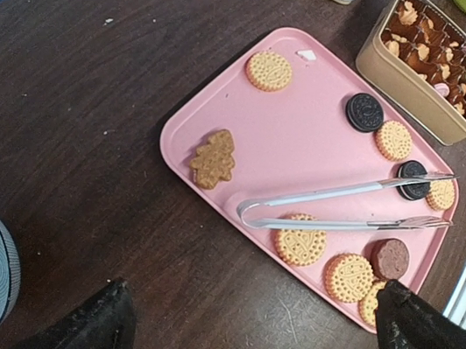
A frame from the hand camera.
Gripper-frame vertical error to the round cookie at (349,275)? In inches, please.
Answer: 4.8 inches down
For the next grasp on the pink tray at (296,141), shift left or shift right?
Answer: right
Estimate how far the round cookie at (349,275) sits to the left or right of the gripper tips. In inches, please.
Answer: 3.4 inches to the right
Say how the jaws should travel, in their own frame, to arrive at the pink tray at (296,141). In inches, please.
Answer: 1.6 inches to the right; 1.1 inches down; 8.1 inches forward
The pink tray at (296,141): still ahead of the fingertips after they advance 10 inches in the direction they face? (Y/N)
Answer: N
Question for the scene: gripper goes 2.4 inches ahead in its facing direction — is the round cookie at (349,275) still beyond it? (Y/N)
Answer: Y
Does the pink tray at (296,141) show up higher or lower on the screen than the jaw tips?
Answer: higher
